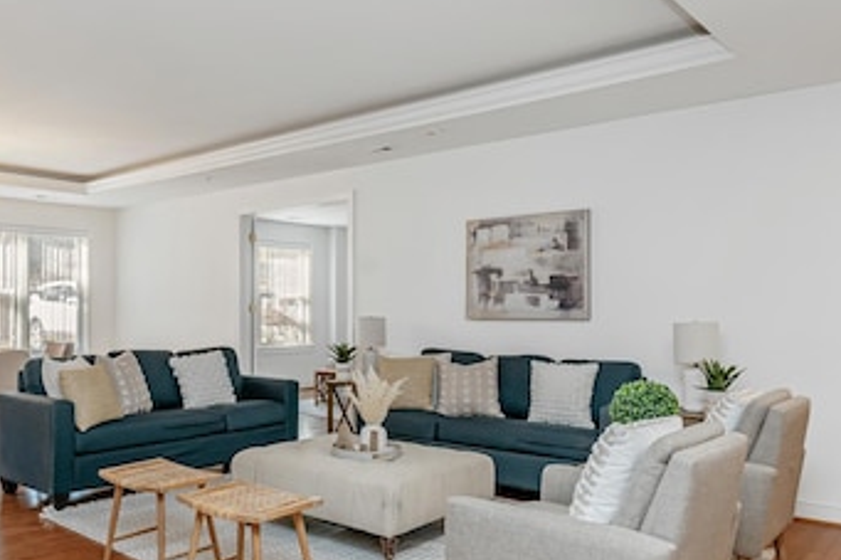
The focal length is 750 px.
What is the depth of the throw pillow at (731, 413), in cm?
306.7
